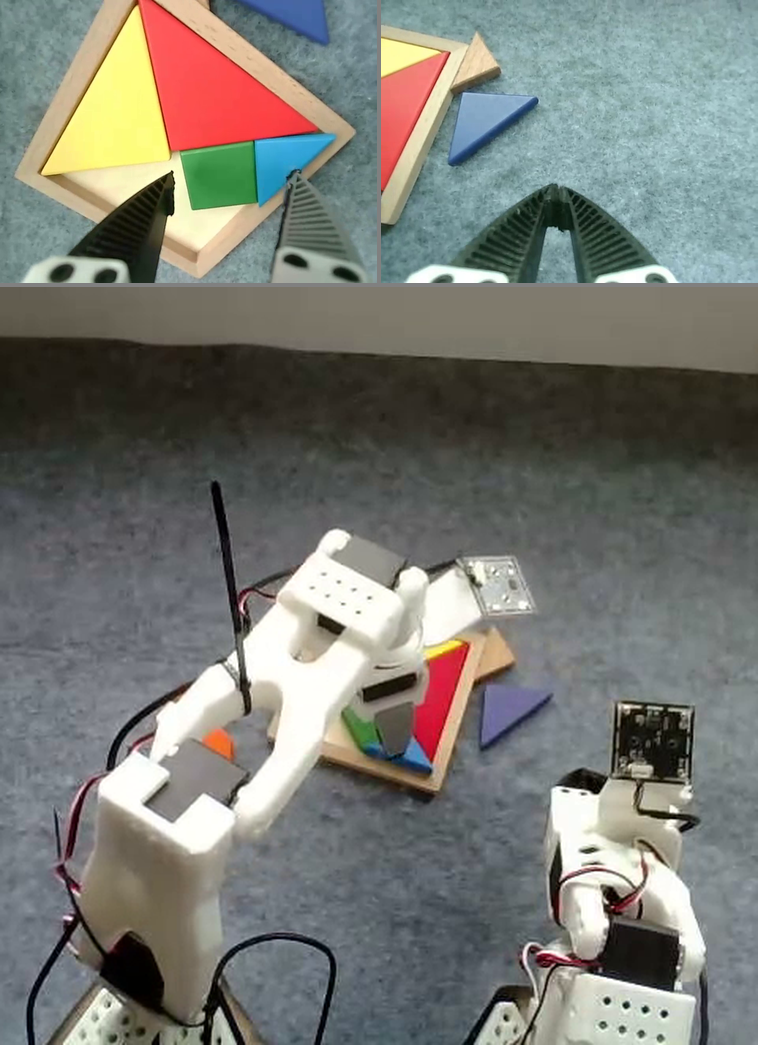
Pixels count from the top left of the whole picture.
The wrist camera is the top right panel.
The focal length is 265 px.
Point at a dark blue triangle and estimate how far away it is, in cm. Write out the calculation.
Location: (484, 120)
Edge pixels: (463, 92), (496, 136)
Size in pixels = √((496 - 463)² + (136 - 92)²) = 55 px
True size ≈ 3.5 cm
Depth = focal length × true size / size in pixels = 265 × 3.5 / 55 = 16.9 cm
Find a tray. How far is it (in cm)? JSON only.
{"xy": [417, 148], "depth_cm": 15.3}
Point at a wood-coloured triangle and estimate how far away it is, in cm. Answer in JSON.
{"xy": [475, 62], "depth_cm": 17.5}
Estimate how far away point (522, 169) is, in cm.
16.0
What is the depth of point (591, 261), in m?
0.083
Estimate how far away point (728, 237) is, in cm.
15.2
